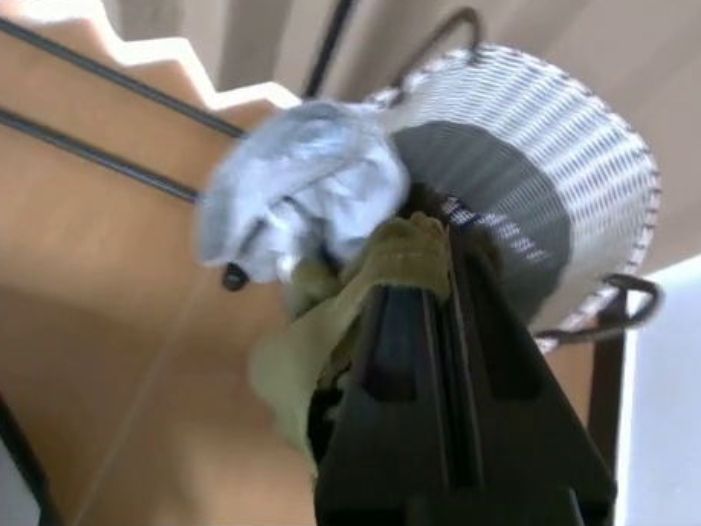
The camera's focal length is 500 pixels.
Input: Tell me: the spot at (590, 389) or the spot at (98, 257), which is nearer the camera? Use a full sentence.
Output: The nearer to the camera, of the spot at (590, 389) and the spot at (98, 257), is the spot at (98, 257).
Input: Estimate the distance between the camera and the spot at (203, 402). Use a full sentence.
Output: The distance from the camera to the spot at (203, 402) comes out to 77 cm.
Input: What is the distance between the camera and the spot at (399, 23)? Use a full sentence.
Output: Looking through the camera, the spot at (399, 23) is about 80 cm away.
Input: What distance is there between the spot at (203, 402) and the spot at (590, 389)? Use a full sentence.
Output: The straight-line distance between the spot at (203, 402) and the spot at (590, 389) is 81 cm.
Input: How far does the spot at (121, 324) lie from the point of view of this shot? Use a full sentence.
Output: From the lens, the spot at (121, 324) is about 77 cm away.
